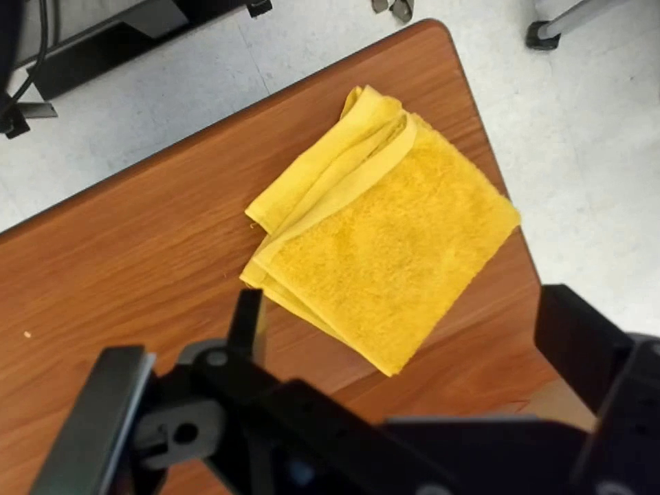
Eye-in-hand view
Query: What depth does the camera see the table at pixel 102,261 at?
Result: 395 mm.
Query: Would you say the towel at pixel 392,240 lies more than 700 mm from where the camera is? Yes or no?
Result: No.
Query: checking depth order, the surface at 193,256 or the surface at 560,115 nearer the camera?
Result: The surface at 193,256.
Query: Checking: how far is the towel at pixel 392,240 from the table at pixel 102,261?
Result: 232 mm.
Query: From where this photo was taken, how far away is the surface at 558,122?
Result: 1102 mm.
